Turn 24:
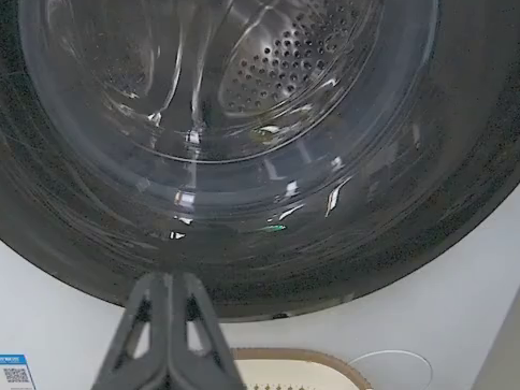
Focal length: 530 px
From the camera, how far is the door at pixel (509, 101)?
405 mm

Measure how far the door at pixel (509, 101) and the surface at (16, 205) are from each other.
385 mm

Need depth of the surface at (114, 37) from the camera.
431 mm

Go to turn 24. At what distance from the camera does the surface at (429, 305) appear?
561 mm

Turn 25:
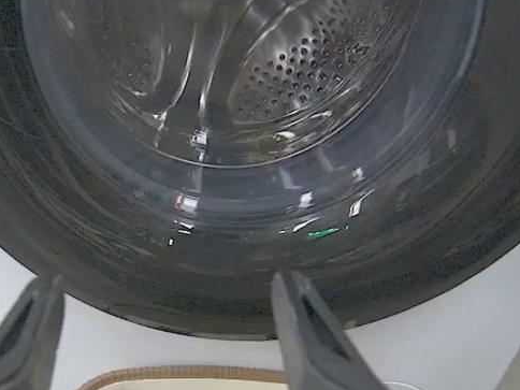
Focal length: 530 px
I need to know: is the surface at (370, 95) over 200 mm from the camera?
Yes

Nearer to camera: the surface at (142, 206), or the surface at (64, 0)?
The surface at (64, 0)

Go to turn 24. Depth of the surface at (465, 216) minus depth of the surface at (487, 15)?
60 mm

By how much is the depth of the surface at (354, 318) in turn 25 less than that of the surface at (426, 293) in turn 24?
117 mm

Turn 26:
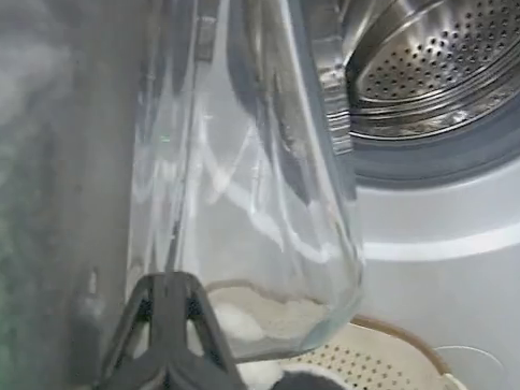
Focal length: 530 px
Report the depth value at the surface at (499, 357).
636 mm

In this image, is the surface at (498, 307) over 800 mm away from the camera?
No

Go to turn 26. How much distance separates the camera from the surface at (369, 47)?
858 mm

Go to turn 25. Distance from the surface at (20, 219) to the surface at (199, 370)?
243 mm

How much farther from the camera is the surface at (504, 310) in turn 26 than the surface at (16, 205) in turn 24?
177 mm

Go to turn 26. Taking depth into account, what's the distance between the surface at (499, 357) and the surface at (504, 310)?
76 mm

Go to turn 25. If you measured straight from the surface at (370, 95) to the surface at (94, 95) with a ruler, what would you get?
216 mm

